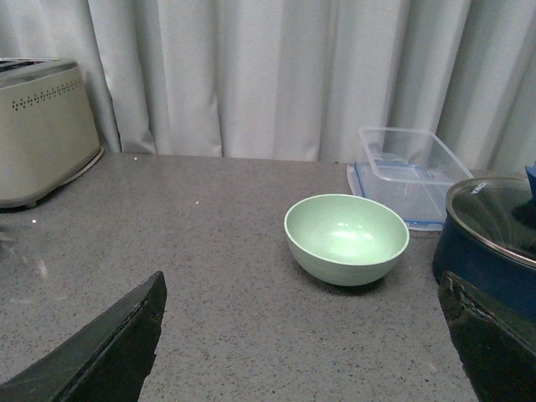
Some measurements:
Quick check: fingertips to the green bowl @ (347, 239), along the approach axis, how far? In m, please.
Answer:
0.270 m
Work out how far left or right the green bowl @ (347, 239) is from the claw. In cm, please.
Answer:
right 9.1 cm
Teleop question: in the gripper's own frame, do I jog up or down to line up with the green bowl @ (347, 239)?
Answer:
down
